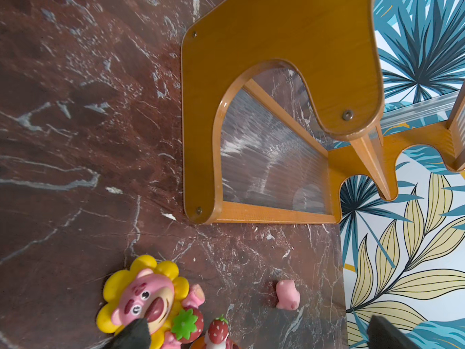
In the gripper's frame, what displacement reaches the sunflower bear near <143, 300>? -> Left by 0.075 m, then down by 0.037 m, then forward by 0.043 m.
